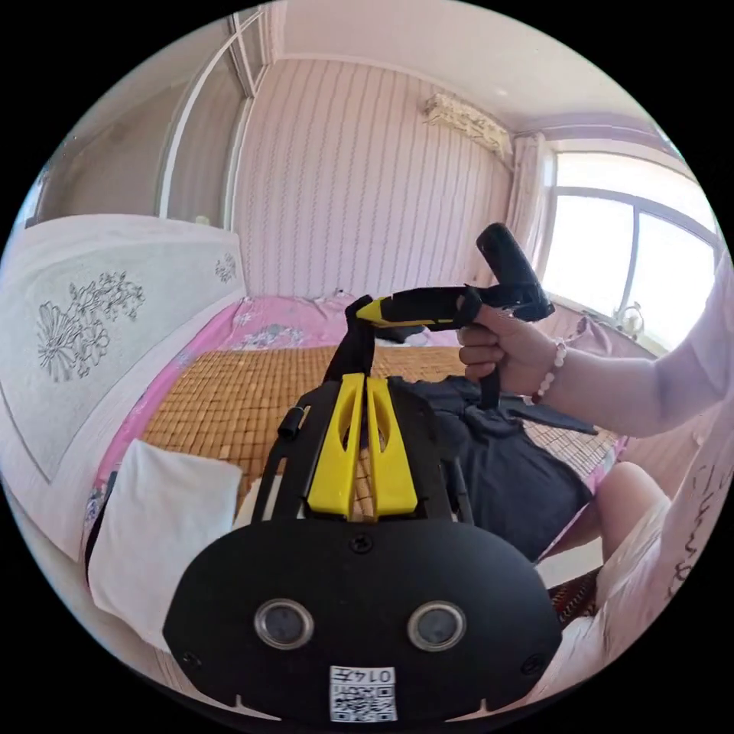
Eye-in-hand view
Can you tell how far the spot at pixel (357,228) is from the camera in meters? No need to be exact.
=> I'd say 1.5 m.
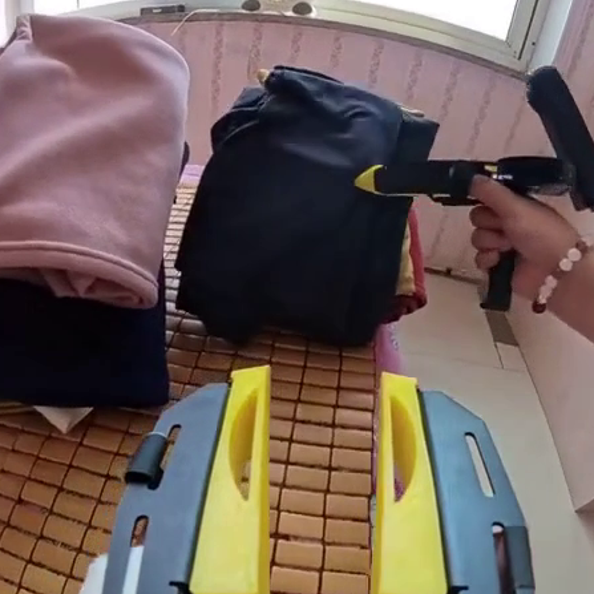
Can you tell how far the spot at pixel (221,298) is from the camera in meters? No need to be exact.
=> I'd say 0.5 m.
